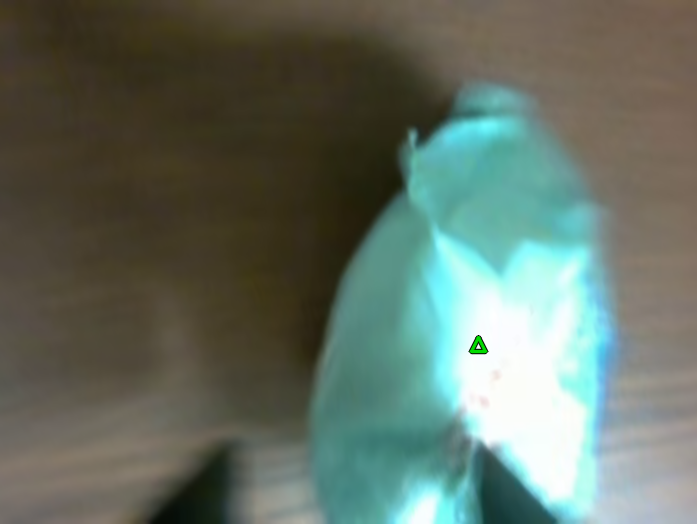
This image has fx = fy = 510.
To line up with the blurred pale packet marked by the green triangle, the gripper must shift right.
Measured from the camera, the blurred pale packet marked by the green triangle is 0.085 m away.
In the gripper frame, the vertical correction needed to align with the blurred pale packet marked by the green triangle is 0.026 m up.
